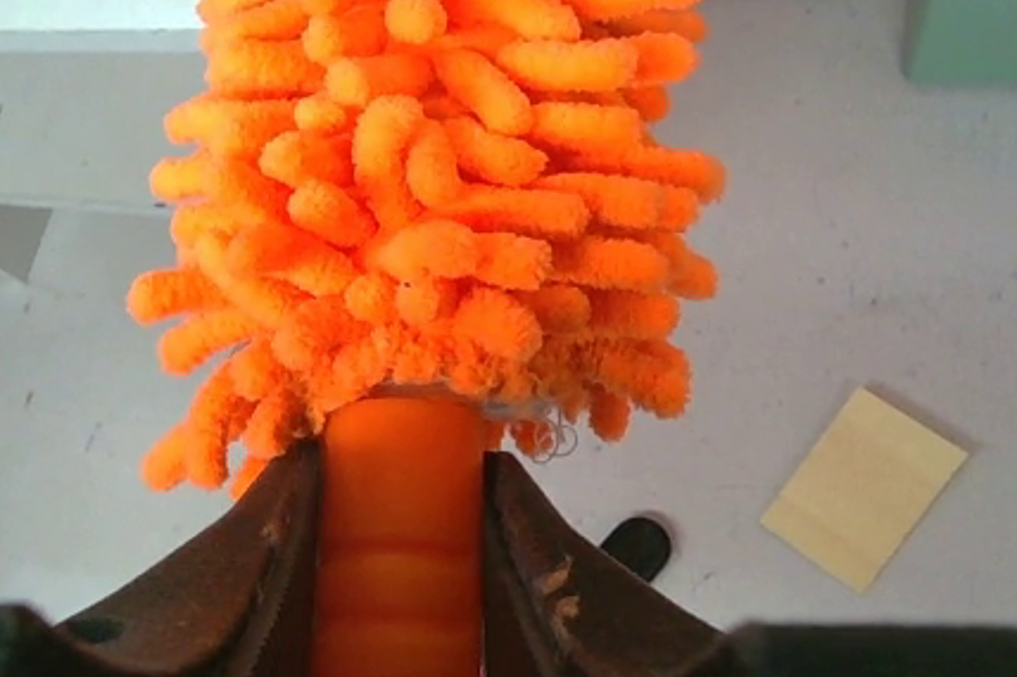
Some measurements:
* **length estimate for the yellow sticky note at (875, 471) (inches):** 3.0
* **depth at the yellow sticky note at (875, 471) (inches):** 16.0
